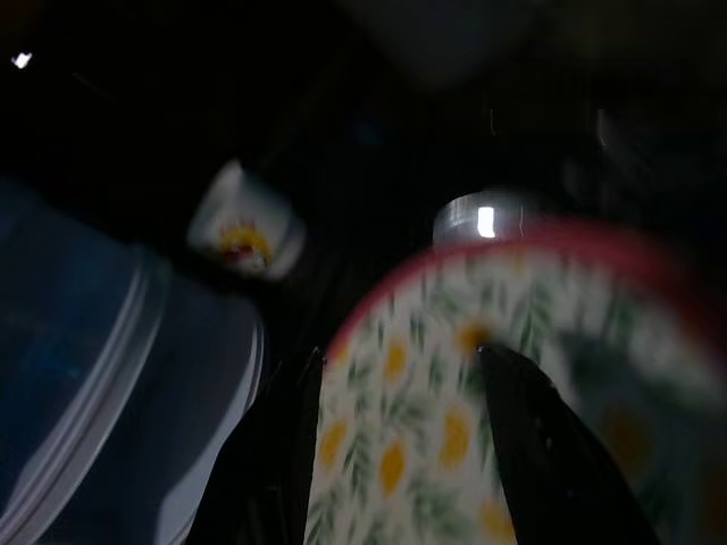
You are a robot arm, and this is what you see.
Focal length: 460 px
Q: How far does the plate seen at (456,433) lie from the point of view of this shot, in inches?
A: 6.9 in
Q: Between the surface at (469,203) and the plate seen at (456,433), how far is it, in inches?
A: 4.7 in
Q: Would you say the surface at (22,211) or the surface at (684,416) is farther from the camera?
A: the surface at (22,211)
Q: For this image, determine the depth of the surface at (249,211). Answer in inches.
A: 15.8 in
Q: How much distance separates the camera from the surface at (469,203), in inches?
A: 9.5 in
Q: Tell me the distance from the camera to the surface at (670,312). Answer in inches.
A: 5.4 in
